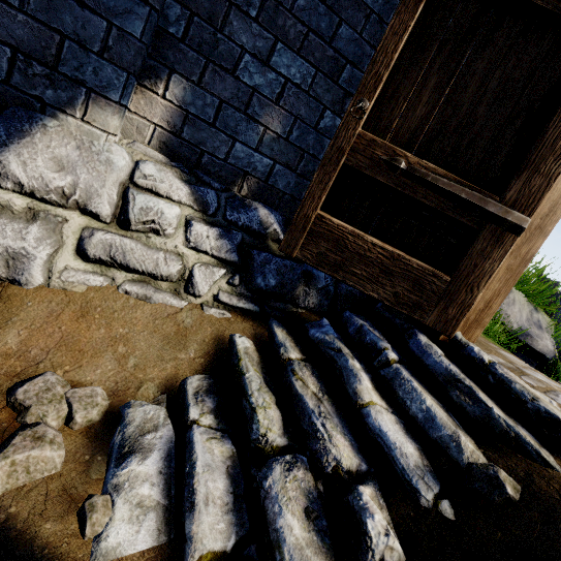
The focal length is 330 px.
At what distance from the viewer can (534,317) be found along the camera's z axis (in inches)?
229

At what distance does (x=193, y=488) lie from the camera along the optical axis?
1381mm

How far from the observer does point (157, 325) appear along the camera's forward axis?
2.15m

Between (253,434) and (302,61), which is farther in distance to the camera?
(302,61)

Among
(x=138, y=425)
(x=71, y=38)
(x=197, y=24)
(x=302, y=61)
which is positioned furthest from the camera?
(x=302, y=61)

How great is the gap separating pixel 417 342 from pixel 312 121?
1.93 meters

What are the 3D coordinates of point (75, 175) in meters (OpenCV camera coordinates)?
(-1.17, -0.60, 1.88)

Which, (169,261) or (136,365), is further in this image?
(169,261)

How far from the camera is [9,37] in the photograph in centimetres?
174

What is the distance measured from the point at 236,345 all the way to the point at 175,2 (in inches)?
89.2

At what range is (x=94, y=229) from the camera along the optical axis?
6.39 feet

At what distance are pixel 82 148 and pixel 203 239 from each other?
88cm

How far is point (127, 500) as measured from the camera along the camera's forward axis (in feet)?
4.31

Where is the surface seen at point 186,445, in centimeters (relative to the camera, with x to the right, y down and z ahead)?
(-44, 78, 156)

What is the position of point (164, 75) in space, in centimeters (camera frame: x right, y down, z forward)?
(-79, -140, 226)

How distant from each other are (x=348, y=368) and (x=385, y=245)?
845 millimetres

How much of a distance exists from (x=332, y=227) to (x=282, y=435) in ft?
4.30

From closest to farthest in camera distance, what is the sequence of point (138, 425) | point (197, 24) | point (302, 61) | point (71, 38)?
point (138, 425) < point (71, 38) < point (197, 24) < point (302, 61)

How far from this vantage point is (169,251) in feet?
7.22

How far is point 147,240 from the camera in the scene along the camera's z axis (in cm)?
213

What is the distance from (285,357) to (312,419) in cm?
55

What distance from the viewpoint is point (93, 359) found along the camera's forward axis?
1818 mm
